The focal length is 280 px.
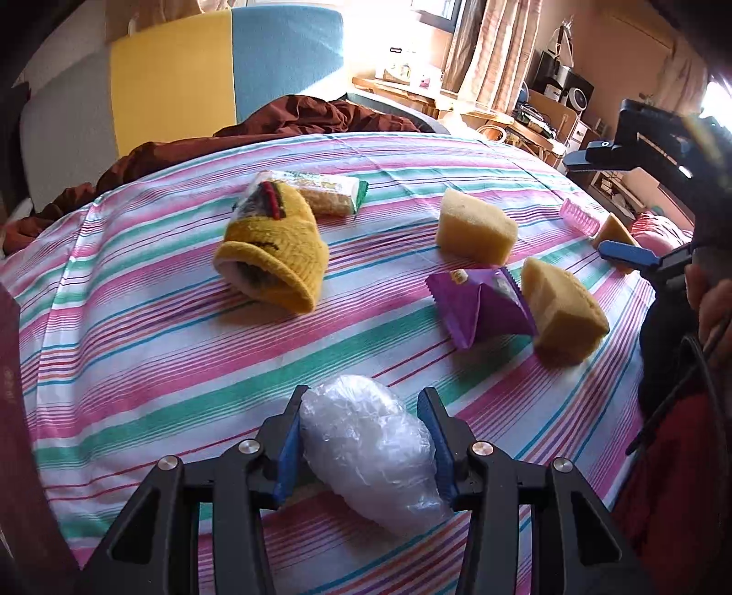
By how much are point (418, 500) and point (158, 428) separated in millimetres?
119

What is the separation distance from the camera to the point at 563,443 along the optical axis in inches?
4.74

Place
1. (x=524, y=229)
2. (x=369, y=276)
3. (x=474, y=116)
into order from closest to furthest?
(x=369, y=276) → (x=524, y=229) → (x=474, y=116)

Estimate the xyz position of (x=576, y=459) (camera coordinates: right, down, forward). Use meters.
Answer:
(0.125, 0.082, 0.115)

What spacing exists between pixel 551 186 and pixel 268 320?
53.8cm

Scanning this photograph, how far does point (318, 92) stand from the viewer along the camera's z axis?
681 millimetres

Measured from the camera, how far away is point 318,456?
3.50 inches

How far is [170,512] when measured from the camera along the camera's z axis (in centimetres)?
4.4

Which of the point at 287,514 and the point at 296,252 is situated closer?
the point at 287,514

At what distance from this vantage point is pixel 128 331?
12.7cm

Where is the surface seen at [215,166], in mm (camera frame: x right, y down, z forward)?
(-176, -181, 261)

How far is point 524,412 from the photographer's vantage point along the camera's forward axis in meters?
0.132

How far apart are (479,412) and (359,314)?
8.5cm

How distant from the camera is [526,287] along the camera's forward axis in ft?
0.587

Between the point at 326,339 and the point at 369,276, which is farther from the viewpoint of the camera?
the point at 369,276

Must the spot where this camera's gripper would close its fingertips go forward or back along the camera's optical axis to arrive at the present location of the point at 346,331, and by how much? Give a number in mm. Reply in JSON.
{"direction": "forward", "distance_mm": 21}

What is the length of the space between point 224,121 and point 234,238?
784mm

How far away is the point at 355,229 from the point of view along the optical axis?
0.695 feet

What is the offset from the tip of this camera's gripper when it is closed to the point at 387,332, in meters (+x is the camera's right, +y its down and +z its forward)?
(0.013, -0.028, 0.025)

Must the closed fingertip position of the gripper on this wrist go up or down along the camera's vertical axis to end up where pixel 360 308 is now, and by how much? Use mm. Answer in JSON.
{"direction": "up", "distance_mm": 41}

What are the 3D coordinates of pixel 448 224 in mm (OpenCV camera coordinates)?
(61, -69, 189)

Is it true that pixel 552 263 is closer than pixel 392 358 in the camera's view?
No

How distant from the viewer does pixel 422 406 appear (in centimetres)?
10.7

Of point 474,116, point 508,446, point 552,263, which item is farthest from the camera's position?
point 474,116

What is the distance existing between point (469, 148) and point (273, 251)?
464mm

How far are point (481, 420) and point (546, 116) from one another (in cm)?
218.0

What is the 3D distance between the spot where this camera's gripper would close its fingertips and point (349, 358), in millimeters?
20
